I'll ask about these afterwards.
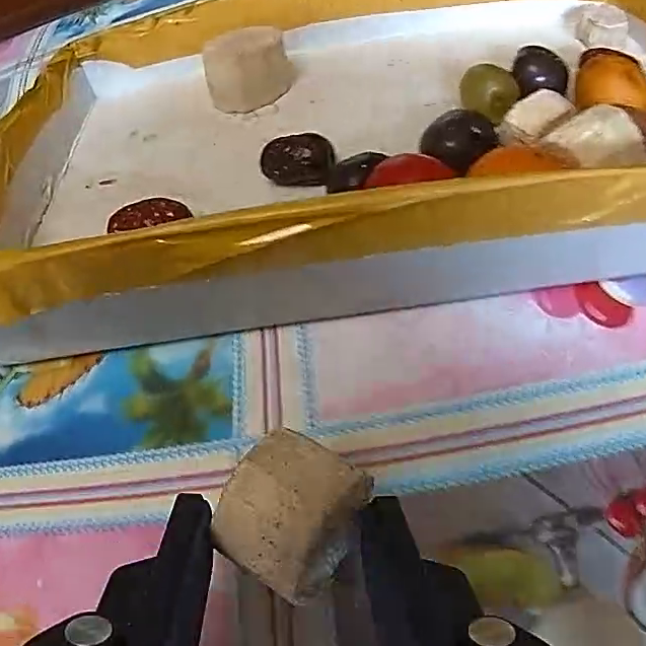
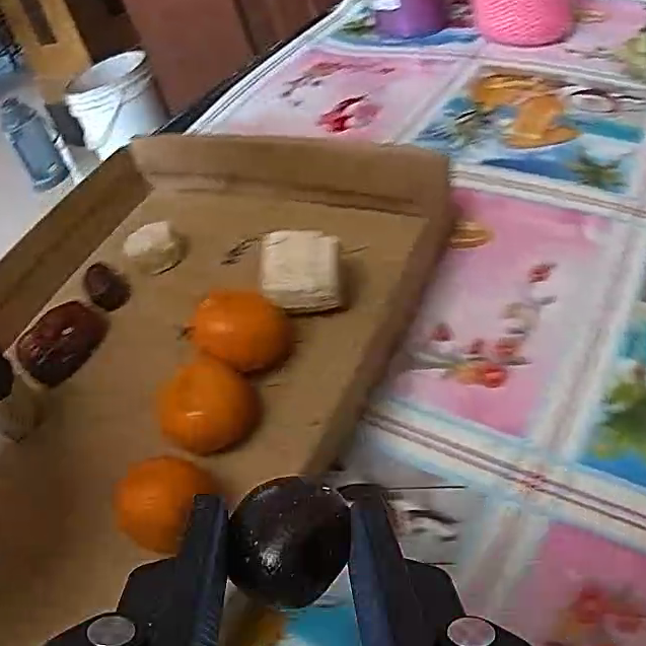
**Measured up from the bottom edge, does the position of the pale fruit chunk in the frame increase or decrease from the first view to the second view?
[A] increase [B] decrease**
[A]

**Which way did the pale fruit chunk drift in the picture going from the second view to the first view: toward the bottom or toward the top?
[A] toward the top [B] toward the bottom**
[B]

